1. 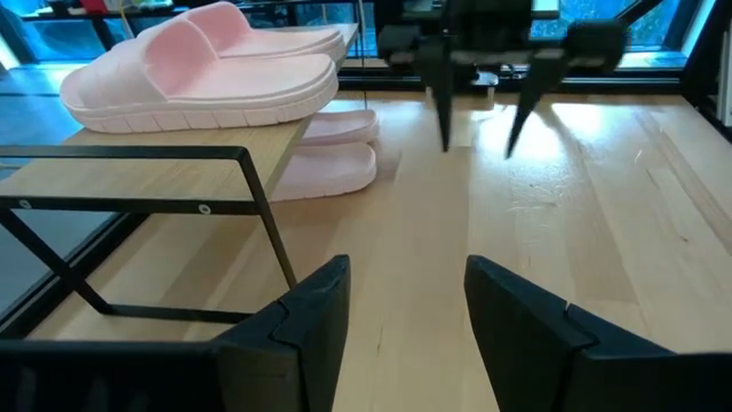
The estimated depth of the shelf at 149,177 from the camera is 0.23m.
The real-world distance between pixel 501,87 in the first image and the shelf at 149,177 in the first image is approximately 0.60m.
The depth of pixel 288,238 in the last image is 0.41m.
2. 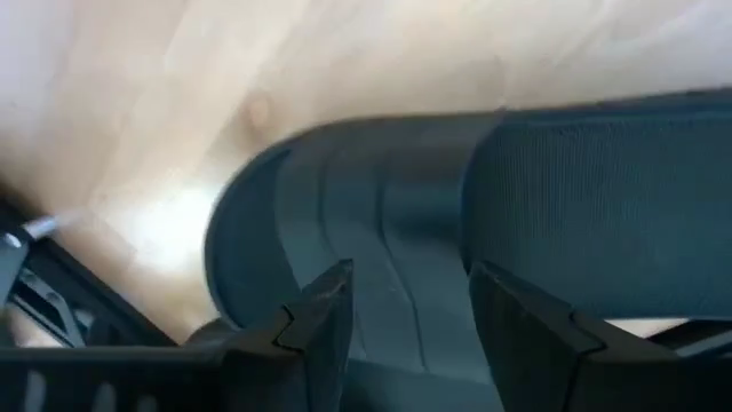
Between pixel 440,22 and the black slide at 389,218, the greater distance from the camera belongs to pixel 440,22.
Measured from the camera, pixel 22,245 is 0.24m away.
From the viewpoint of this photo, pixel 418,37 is 0.16m away.
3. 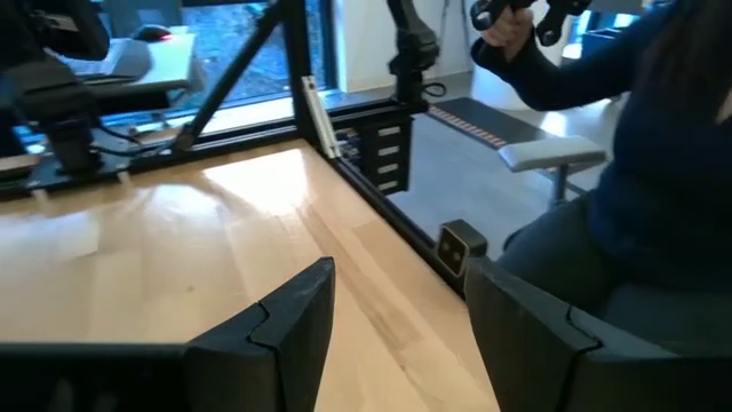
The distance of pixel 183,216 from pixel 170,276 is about 0.12m.
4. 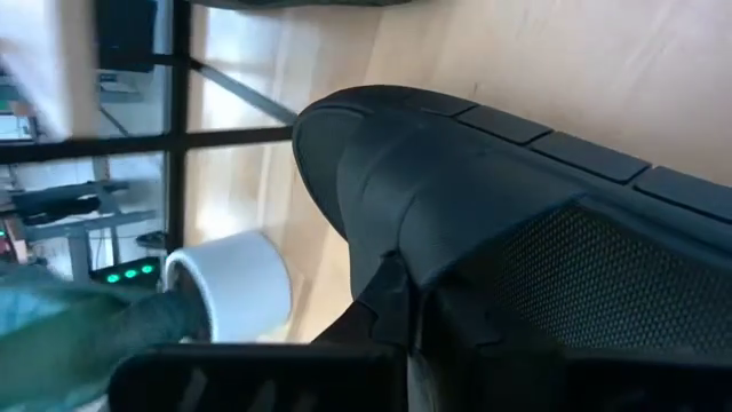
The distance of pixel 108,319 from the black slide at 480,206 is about 0.27m.
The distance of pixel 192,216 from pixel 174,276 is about 0.15m.
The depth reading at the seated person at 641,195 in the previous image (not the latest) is 0.57m.
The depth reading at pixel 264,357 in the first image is 0.05m.
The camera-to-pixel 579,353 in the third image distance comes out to 0.06m.
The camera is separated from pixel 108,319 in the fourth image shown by 0.25m.
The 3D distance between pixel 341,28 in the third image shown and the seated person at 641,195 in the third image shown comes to 2.98m.
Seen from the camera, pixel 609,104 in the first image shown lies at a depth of 0.59m.
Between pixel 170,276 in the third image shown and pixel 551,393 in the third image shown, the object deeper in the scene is pixel 170,276 in the third image shown.
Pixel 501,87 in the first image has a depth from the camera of 0.66m.
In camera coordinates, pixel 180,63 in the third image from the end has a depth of 0.19m.
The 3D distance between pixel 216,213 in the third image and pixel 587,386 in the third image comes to 0.51m.
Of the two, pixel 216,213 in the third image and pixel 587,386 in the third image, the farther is pixel 216,213 in the third image.
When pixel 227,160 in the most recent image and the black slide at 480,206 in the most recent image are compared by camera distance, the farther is pixel 227,160 in the most recent image.
